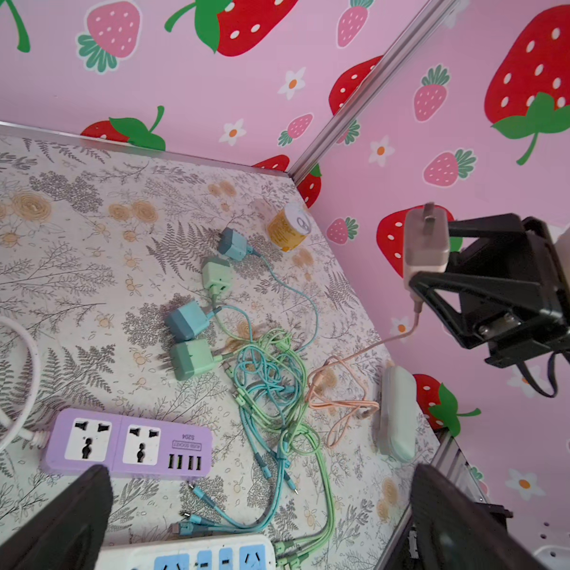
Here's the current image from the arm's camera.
If the purple power strip at x=139, y=446 and the white power strip at x=231, y=551 swapped places, which way would the white power strip at x=231, y=551 have to move across the image, right or left? Answer: left
Is it false that the purple power strip at x=139, y=446 sits right of the photo's centre? Answer: yes
Turn the image a quarter turn anticlockwise: which of the white power strip at x=231, y=551 or the purple power strip at x=139, y=446 is then nearer the right-hand edge? Answer: the white power strip
